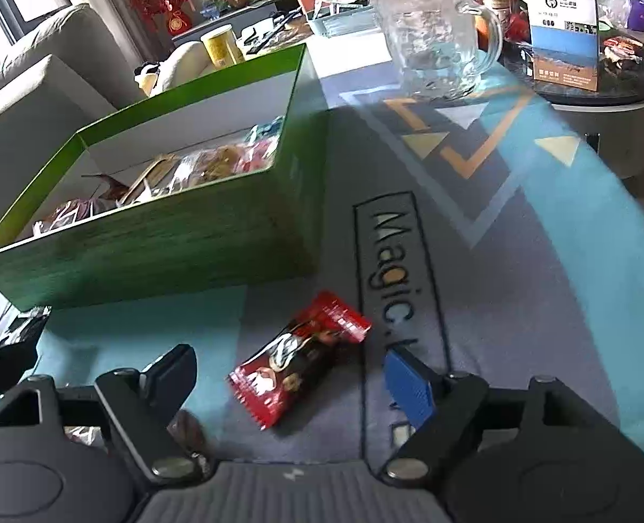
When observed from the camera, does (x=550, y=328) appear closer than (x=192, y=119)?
Yes

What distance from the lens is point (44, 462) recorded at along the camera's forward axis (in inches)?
1.84

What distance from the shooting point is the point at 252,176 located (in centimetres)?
16.6

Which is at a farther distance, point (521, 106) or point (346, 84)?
point (346, 84)

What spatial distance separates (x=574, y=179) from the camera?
7.90 inches

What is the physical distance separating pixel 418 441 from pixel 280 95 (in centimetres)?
33.3

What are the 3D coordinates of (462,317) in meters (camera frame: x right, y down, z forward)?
(0.062, 0.025, 0.167)

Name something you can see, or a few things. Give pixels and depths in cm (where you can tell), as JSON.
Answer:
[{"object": "red snack packet", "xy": [300, 362], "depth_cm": 15.6}, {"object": "glass mug", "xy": [434, 41]}]

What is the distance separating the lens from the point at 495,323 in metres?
0.16

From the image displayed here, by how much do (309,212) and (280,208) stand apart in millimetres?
37

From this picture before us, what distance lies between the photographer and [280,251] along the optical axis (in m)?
0.20

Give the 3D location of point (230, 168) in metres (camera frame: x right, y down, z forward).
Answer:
(-0.060, -0.062, 0.253)

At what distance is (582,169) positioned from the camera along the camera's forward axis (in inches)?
8.00

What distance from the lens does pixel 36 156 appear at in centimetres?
58.2

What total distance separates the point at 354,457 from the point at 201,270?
13.0 centimetres

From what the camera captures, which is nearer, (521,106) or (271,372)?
(271,372)

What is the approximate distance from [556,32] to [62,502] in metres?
0.83

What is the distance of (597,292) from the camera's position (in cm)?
15.1
